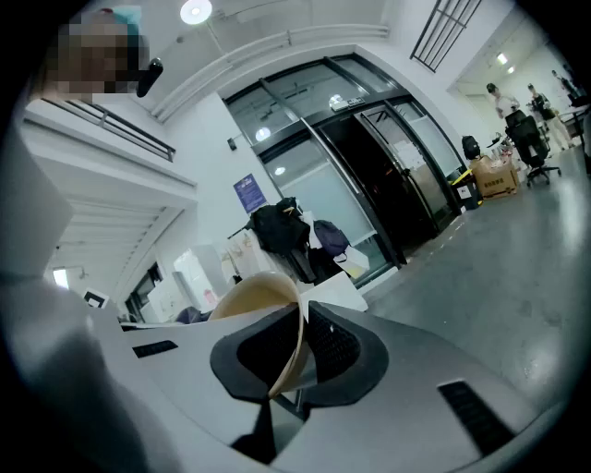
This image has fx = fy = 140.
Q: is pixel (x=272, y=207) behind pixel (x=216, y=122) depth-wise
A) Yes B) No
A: B)
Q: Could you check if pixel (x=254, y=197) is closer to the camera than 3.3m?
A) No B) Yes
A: B)
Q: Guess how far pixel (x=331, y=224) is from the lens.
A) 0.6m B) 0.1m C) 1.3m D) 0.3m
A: C)
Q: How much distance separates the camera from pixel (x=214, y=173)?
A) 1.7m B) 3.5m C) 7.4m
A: A)
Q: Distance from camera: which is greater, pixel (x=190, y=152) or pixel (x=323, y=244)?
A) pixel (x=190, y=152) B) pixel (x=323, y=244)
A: A)
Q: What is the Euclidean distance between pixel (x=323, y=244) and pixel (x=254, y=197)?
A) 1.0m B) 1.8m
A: A)
